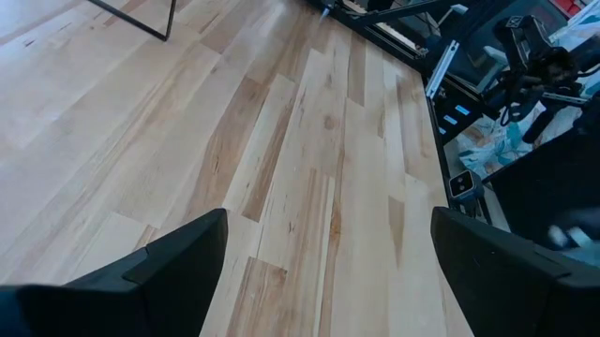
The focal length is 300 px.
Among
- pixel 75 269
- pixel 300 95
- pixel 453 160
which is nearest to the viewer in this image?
pixel 75 269

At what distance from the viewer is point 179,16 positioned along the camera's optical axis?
0.471m

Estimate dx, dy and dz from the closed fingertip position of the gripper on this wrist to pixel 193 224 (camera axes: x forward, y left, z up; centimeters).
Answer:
(-1.8, 4.3, 0.3)

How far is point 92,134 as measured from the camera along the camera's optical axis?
11.91 inches

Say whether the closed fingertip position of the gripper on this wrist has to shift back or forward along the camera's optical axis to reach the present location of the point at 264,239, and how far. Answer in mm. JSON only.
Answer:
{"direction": "forward", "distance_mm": 221}

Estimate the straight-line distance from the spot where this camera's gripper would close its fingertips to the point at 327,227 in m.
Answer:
0.276

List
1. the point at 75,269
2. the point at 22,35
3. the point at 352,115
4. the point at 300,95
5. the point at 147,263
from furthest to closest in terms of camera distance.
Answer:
1. the point at 352,115
2. the point at 300,95
3. the point at 22,35
4. the point at 75,269
5. the point at 147,263

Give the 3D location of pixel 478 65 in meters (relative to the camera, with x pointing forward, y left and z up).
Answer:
(2.169, -1.273, 0.768)

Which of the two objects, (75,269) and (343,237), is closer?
(75,269)

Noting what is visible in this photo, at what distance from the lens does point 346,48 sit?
68.8 cm

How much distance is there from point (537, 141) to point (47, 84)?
2.503 m

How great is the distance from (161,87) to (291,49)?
28.1cm

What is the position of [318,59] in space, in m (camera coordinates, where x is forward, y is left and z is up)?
(0.603, -0.033, 0.223)

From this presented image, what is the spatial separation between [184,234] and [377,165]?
1.457 ft

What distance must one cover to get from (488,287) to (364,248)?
320 millimetres

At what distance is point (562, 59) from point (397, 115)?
0.462 metres

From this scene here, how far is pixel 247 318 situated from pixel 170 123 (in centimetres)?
23.1

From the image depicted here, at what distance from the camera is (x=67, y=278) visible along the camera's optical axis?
0.232 meters

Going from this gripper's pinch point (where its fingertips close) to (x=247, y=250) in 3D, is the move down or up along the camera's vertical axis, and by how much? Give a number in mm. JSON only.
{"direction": "down", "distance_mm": 63}

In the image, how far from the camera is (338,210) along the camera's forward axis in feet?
1.323

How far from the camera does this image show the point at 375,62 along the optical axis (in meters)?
0.720

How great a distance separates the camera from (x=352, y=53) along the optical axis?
0.688 meters

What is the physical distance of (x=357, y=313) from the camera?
0.333 metres

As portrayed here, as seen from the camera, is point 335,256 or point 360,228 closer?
point 335,256

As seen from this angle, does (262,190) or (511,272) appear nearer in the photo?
(511,272)

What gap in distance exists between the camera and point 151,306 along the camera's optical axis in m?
0.063

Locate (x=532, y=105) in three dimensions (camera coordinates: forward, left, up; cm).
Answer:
(73.0, -55.9, 16.1)
